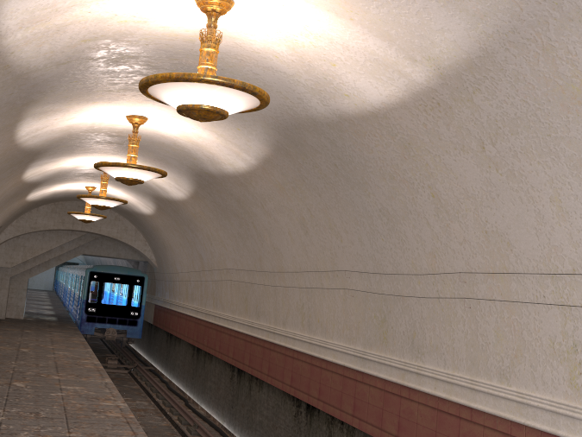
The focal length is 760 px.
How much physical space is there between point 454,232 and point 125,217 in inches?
724

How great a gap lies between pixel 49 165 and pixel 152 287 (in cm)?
1270

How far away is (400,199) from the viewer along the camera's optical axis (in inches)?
303

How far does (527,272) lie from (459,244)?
0.91 m

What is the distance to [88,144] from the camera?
12.7m

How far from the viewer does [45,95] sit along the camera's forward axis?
8208 millimetres

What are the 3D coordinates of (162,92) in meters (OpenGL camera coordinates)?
(-0.95, 0.93, -5.61)

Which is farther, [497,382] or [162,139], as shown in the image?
[162,139]

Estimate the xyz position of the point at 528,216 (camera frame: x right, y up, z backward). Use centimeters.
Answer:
(181, 2, -596)

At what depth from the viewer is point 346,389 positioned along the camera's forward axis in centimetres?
977

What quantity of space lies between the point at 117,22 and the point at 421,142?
2.78 metres

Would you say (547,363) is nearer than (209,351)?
Yes

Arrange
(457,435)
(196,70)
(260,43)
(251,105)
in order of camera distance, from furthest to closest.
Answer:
1. (196,70)
2. (457,435)
3. (260,43)
4. (251,105)

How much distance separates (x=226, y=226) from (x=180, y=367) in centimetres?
743

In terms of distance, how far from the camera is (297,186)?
32.6ft

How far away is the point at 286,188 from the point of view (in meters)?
10.3

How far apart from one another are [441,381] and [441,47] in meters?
3.54

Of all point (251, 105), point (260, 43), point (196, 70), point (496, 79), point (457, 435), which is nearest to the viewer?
point (496, 79)

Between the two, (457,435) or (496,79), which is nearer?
(496,79)

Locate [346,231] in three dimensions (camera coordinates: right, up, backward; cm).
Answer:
(66, -15, -933)

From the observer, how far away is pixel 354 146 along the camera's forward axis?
7.77 meters

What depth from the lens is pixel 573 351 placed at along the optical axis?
5.81 meters

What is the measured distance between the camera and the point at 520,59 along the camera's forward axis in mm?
4971
